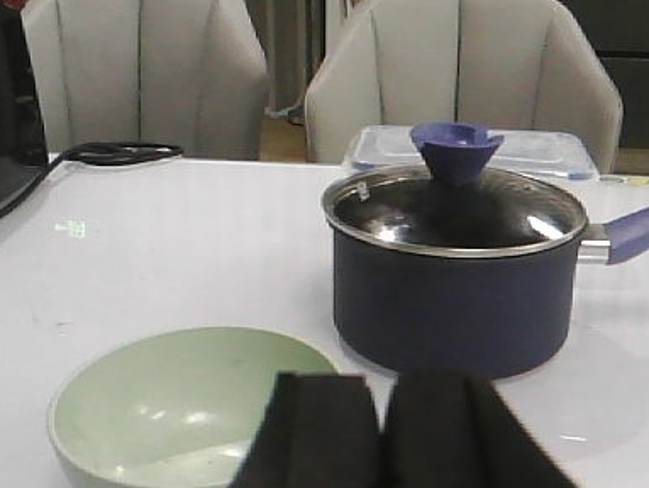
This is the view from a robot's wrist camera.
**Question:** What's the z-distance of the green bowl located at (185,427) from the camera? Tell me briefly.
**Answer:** About 467 mm.

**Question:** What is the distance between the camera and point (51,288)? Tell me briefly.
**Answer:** Somewhere near 638 mm.

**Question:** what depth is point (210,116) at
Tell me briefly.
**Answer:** It's roughly 1527 mm from the lens.

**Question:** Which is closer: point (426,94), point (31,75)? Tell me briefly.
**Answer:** Point (31,75), I think.

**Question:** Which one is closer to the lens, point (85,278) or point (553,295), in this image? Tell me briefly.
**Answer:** Looks like point (553,295).

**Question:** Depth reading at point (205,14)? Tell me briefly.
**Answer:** Its depth is about 1517 mm.

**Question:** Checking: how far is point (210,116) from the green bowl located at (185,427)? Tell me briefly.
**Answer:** About 1120 mm.

